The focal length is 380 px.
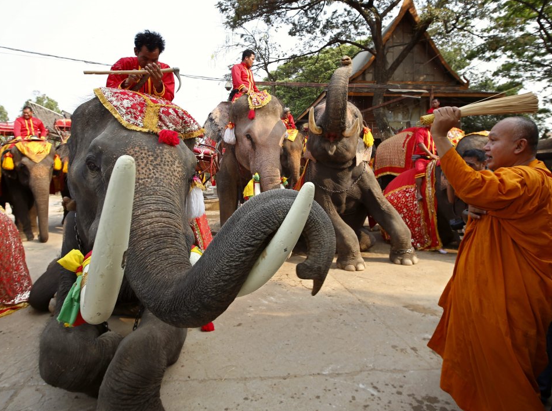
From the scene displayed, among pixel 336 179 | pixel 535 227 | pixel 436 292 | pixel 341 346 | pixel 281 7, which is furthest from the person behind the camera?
pixel 281 7

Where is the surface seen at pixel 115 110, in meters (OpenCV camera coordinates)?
(-0.93, -0.55, 2.19)

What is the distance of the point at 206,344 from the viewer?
275 centimetres

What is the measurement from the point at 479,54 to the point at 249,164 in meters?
13.0

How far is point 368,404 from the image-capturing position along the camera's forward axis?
2.07m

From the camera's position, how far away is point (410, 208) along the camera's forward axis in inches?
236

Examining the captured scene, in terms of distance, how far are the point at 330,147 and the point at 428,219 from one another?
7.18ft

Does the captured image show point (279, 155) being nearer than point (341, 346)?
No

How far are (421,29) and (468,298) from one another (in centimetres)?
1589

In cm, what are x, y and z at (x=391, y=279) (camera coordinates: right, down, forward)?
(129, 83, 427)

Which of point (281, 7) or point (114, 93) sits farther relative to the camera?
point (281, 7)

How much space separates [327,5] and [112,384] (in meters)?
16.7

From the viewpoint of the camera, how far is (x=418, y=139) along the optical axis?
658 centimetres

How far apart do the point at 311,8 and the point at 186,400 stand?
16519mm

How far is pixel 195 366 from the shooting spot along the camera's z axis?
2.45 m

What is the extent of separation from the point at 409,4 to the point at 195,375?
711 inches

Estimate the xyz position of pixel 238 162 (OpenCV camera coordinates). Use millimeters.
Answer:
(-590, -676, 5939)

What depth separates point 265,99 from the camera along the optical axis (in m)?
5.41

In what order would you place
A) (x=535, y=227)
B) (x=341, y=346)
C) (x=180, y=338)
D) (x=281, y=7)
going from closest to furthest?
(x=535, y=227)
(x=180, y=338)
(x=341, y=346)
(x=281, y=7)

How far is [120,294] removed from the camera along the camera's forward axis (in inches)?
95.5

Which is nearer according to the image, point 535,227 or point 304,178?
point 535,227

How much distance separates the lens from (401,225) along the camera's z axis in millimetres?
5014

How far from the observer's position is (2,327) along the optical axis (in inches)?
124
